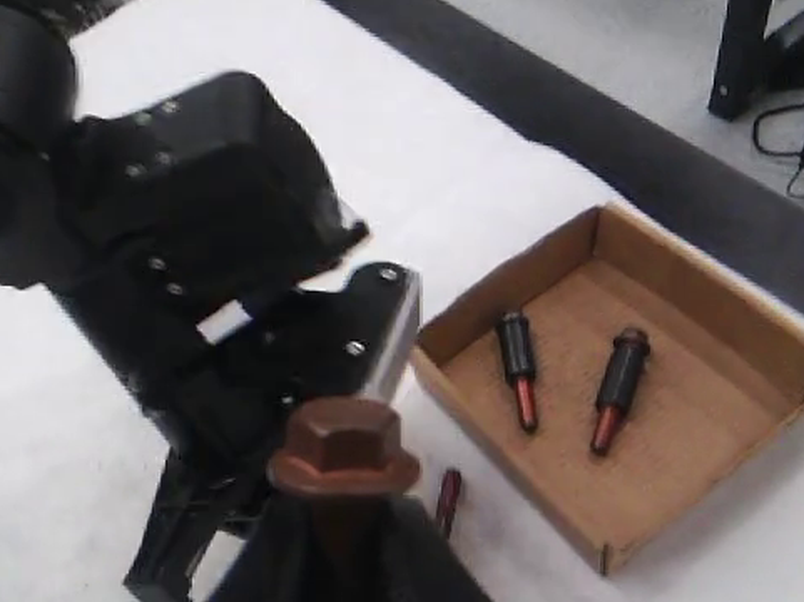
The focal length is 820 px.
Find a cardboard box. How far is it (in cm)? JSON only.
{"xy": [719, 392], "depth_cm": 45.0}
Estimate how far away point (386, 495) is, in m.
0.11
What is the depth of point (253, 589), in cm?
8.8
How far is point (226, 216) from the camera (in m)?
0.26
